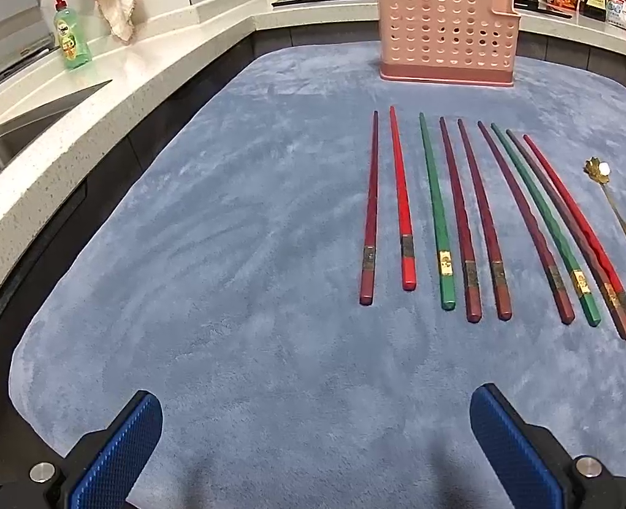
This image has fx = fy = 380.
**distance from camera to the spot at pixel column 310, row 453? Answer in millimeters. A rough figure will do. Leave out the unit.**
152

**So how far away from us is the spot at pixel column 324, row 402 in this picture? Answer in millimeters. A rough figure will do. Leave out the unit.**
169

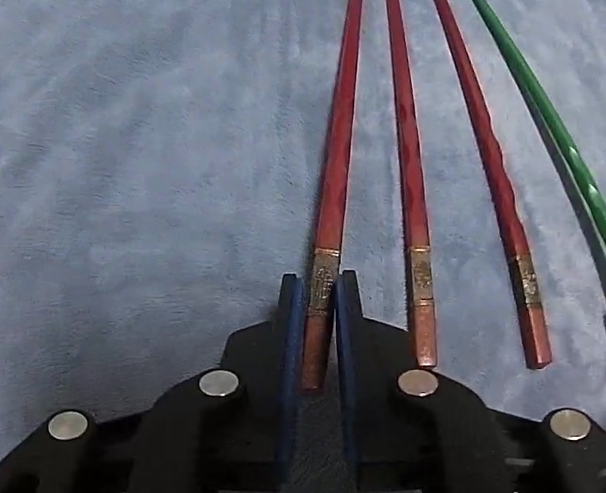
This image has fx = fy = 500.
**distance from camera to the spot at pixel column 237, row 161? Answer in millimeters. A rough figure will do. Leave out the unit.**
163

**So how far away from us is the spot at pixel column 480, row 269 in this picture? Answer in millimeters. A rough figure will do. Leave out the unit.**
162

